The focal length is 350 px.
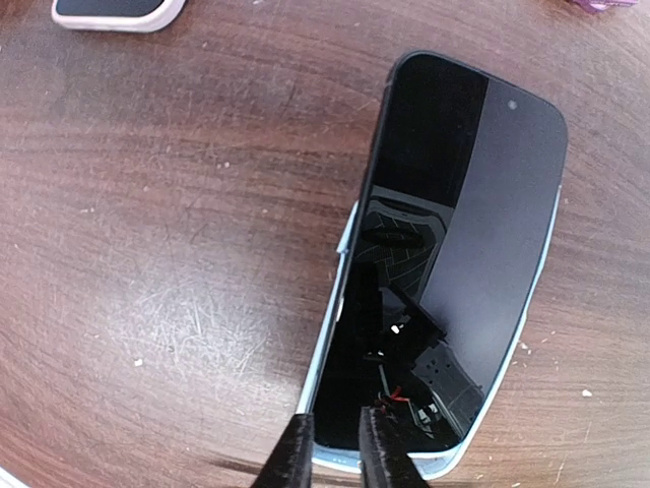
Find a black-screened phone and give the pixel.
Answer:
[457,254]

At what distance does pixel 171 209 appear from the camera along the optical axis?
0.124 meters

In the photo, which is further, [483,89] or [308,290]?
[308,290]

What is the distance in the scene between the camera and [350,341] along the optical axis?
0.412 feet

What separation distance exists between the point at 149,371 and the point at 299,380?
6.6cm

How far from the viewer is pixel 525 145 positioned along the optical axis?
0.110m

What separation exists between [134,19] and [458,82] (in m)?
0.130

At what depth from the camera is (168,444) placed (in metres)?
0.133

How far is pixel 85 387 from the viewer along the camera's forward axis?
13.0cm

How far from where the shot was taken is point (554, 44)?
0.396 ft

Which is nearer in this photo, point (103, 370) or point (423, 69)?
point (423, 69)

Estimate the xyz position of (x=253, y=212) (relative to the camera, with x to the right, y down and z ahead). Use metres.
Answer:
(-0.028, -0.011, 0.125)

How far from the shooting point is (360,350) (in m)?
0.126

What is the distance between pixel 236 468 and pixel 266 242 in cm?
10.9

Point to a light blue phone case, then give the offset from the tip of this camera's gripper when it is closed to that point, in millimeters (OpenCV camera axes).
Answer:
(319, 353), offset (-6, -12, 36)

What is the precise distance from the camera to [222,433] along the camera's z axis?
5.23 inches

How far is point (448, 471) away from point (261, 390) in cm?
9.2

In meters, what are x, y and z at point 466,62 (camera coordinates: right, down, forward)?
(0.056, -0.074, 0.122)
